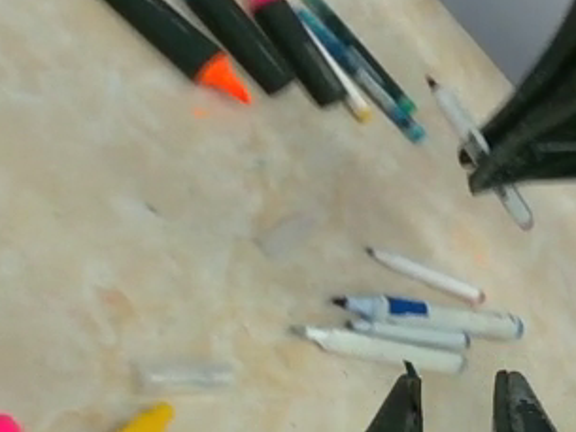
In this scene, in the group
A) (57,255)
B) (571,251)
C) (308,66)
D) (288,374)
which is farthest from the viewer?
(571,251)

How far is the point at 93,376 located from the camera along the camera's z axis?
348 millimetres

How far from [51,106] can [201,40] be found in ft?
0.30

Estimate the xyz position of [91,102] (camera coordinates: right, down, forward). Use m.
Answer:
(-0.091, -0.053, 0.426)

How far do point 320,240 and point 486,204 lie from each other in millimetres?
164

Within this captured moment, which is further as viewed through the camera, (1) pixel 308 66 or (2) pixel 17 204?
(1) pixel 308 66

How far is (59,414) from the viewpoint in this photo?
1.089 feet

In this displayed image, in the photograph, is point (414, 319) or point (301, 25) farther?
point (301, 25)

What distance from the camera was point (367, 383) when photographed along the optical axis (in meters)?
0.42

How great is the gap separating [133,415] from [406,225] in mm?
222

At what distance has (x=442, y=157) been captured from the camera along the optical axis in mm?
566

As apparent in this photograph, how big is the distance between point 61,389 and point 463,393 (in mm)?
221

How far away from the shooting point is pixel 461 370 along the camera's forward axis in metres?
0.45

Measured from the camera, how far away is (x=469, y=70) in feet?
2.13

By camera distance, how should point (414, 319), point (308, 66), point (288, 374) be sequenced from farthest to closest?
point (308, 66), point (414, 319), point (288, 374)

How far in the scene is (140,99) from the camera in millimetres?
444

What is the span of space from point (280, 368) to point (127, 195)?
0.11 metres

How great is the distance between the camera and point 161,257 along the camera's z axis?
1.302 ft

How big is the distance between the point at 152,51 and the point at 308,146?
0.10 metres

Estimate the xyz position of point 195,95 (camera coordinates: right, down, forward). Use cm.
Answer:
(-4.7, -6.4, 46.7)

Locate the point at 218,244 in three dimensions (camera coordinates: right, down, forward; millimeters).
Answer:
(-32, 15, 418)

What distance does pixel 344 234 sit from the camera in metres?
0.47
